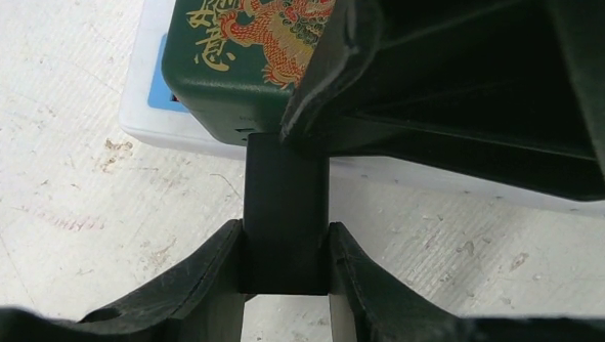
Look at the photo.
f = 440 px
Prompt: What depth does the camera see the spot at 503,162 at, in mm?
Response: Roughly 94 mm.

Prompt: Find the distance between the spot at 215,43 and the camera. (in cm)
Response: Roughly 12.1 cm.

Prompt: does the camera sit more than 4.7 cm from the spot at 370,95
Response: Yes.

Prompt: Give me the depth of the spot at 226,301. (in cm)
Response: Roughly 8.1 cm.

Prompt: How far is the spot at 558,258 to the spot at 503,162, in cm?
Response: Roughly 14.1 cm.

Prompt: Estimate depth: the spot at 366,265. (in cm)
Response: Roughly 10.0 cm.

